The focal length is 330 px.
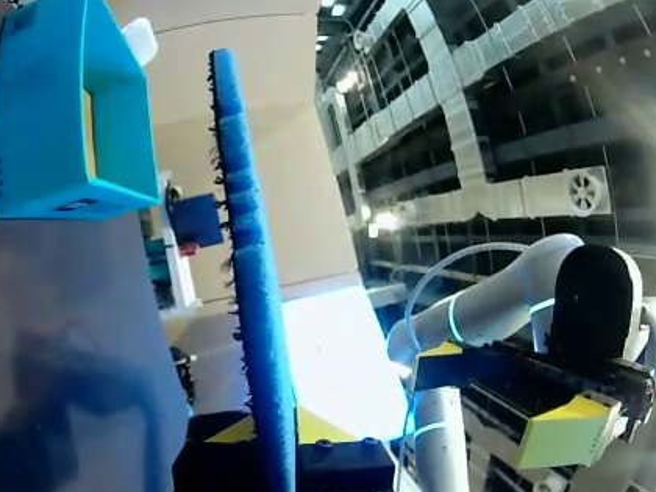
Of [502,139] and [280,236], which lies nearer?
[280,236]

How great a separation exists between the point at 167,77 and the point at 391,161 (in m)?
4.870

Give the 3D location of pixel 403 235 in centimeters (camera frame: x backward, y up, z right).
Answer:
(-632.6, 22.8, 147.5)

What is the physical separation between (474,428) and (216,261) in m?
5.355

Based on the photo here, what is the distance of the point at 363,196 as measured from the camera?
23.264 ft

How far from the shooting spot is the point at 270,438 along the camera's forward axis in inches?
2.55

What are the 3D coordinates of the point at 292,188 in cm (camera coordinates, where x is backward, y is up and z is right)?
(-249.9, 44.5, -26.2)

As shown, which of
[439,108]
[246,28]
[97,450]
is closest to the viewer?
[97,450]

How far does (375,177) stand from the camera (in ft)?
22.411

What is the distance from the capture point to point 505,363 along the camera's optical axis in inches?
7.70

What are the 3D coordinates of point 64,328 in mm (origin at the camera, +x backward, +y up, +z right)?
(-351, -110, -373)

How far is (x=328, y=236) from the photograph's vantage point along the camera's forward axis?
250.0 centimetres

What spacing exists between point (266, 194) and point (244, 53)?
3.725ft

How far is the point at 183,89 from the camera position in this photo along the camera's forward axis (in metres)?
2.206

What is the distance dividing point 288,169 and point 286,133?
33.5 centimetres

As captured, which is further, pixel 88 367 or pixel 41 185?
pixel 88 367

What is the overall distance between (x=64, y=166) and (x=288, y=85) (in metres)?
2.591

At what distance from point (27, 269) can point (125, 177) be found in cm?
34.2

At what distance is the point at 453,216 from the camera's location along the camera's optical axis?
4978 mm

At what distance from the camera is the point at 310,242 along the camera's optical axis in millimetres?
2449

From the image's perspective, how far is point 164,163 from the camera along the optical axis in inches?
90.49

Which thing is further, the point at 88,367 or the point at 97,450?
the point at 88,367

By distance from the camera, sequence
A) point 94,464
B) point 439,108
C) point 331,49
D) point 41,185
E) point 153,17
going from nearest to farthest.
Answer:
point 41,185
point 94,464
point 153,17
point 439,108
point 331,49
